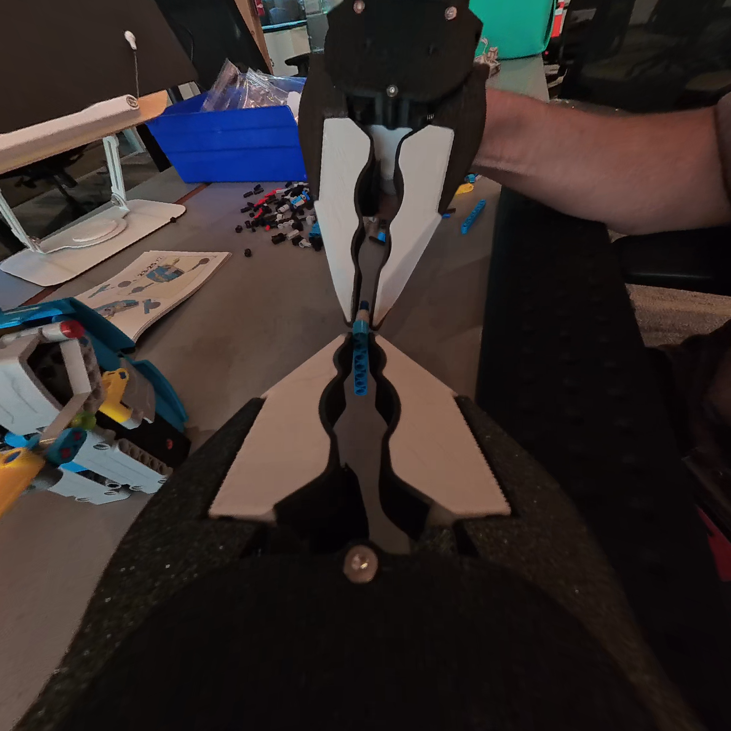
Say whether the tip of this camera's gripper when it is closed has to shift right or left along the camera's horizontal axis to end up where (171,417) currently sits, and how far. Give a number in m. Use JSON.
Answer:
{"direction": "left", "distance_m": 0.128}

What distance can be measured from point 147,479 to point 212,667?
0.18 meters

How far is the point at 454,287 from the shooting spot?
0.950ft

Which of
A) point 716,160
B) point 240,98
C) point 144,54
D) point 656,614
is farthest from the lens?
point 240,98

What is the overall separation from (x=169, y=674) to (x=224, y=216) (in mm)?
531

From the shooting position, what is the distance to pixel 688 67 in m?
0.86

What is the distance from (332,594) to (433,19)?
0.22 metres

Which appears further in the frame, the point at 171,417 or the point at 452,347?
the point at 452,347

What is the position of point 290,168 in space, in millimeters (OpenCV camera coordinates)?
(-122, -322, 501)

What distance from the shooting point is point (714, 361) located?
26.4 centimetres

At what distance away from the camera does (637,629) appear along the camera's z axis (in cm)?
11.5

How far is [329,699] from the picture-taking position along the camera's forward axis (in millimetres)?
38

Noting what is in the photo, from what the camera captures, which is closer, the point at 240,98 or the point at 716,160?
the point at 716,160

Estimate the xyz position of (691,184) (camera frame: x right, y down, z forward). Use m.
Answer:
(0.264, -0.147, 0.249)

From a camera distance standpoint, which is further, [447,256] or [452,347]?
[447,256]

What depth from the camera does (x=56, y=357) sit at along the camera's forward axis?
0.437ft

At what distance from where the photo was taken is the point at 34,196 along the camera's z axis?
262.6 centimetres

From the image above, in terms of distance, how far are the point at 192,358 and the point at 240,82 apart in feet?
1.90

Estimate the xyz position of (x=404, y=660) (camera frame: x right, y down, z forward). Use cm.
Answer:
(0.5, 4.0, 4.2)

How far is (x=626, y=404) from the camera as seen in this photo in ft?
0.56

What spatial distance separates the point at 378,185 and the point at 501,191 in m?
0.25

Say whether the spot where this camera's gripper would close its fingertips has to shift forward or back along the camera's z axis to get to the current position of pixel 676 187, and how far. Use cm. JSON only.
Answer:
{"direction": "forward", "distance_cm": 10.0}

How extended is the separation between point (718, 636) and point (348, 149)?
0.25 meters

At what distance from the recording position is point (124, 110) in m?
0.36

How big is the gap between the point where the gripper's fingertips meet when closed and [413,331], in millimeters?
114

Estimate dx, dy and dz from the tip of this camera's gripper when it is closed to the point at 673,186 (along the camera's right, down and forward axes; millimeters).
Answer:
(253, -133, 100)

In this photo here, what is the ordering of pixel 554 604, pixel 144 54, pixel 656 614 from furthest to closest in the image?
1. pixel 144 54
2. pixel 656 614
3. pixel 554 604
